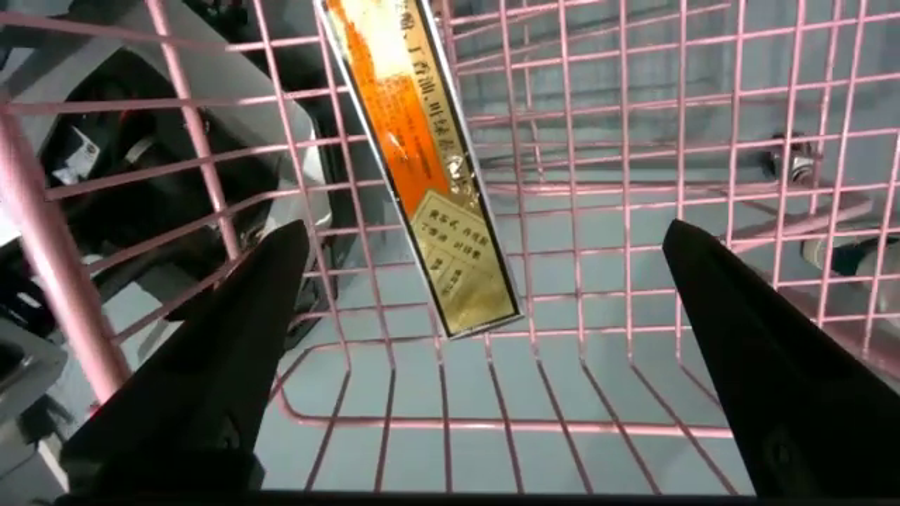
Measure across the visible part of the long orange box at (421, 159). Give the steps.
Physical size ≈ 3.2 cm
Edge pixels: (384, 171), (469, 144)
Apparent size = sqrt((469 - 384)^2 + (171 - 144)^2) = 89 px
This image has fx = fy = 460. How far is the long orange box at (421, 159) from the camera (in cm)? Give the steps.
Distance = focal length * physical size / apparent size = 460 * 3.2 / 89 = 16.5 cm
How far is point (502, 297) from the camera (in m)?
0.19
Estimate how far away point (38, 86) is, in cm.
66.9
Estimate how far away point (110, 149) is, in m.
0.71
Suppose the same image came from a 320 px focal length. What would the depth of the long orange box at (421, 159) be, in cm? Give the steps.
Distance = focal length * physical size / apparent size = 320 * 3.2 / 89 = 11.5 cm
